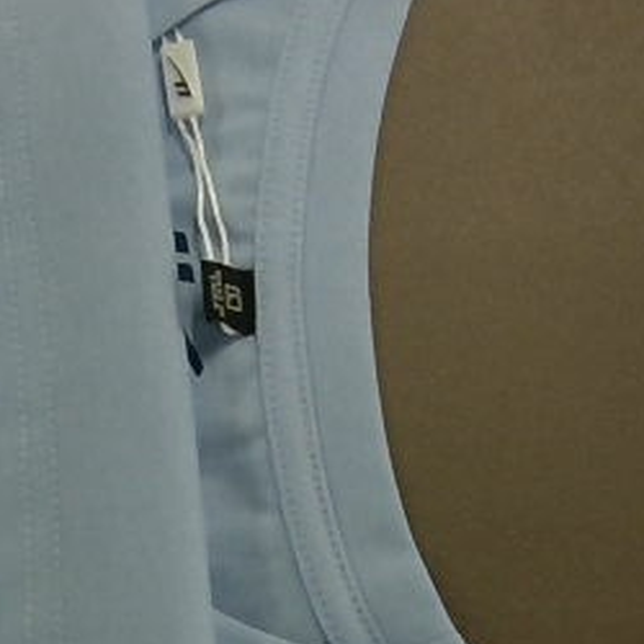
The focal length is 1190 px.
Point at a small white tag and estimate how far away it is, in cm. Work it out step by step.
Position in the image: (181, 83)
Edges: (176, 43), (188, 116)
Apparent size = √((188 − 176)² + (116 − 43)²) = 74 px
Physical size ≈ 1.8 cm
Distance from the camera = focal length × physical size ÷ apparent size = 1190 × 1.8 ÷ 74 = 28.9 cm
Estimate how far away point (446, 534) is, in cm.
25.0
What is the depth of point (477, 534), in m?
0.25
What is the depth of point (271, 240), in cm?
26.3
